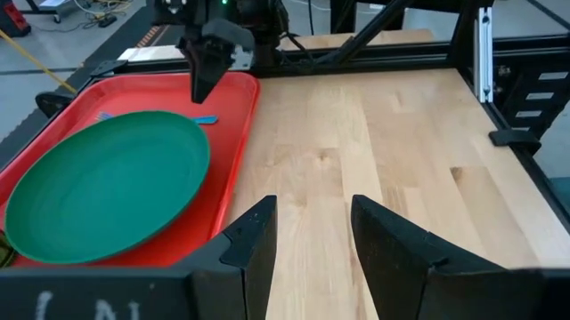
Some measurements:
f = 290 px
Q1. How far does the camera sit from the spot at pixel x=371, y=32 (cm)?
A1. Around 49.8 centimetres

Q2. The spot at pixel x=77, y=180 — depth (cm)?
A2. Around 40.7 centimetres

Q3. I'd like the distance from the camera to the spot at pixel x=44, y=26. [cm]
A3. Around 374.0 centimetres

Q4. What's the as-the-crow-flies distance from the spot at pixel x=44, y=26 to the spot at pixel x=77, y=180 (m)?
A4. Around 4.763 metres

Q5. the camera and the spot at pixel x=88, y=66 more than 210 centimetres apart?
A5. Yes

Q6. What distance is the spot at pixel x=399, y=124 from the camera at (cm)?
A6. Around 43.8 centimetres

